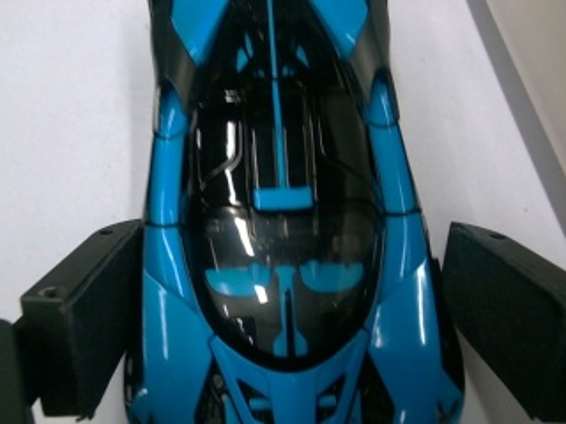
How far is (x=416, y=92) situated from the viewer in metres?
0.13

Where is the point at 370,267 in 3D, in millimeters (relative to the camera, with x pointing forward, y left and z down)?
(85, -19, 12)

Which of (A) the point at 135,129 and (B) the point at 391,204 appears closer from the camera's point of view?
(B) the point at 391,204

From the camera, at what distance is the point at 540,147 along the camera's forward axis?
123mm

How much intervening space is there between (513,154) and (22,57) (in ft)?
0.55

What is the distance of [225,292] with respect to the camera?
0.241 ft

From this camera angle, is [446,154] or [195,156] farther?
[446,154]

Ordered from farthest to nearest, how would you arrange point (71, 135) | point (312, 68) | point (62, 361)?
point (71, 135) > point (312, 68) > point (62, 361)

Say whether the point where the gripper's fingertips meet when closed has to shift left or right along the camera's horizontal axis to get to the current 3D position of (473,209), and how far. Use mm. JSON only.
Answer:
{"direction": "right", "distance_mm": 54}

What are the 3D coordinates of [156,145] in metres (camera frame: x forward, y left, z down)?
(0.082, 0.027, -0.014)

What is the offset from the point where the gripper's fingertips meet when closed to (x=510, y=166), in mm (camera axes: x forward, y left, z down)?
(7, -67, -20)

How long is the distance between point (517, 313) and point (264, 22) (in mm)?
76

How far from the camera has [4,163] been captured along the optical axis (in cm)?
11.5

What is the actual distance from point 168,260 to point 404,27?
11.9cm

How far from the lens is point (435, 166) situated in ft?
0.39

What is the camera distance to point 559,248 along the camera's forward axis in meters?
0.11

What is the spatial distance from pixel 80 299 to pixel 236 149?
0.04 meters

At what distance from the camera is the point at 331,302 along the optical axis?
8.1 cm

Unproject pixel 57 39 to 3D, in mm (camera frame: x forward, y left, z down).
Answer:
(134, 82, -63)

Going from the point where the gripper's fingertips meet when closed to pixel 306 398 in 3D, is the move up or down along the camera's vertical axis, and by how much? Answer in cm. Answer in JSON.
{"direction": "down", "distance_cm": 3.0}

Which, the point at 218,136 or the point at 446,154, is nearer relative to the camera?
the point at 218,136

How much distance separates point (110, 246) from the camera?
7.2cm

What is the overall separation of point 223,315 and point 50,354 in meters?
0.03

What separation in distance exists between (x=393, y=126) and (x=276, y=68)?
0.103 feet

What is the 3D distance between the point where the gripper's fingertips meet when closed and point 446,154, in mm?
55

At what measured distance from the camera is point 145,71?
129 mm

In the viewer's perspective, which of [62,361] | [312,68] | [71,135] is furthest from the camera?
[71,135]
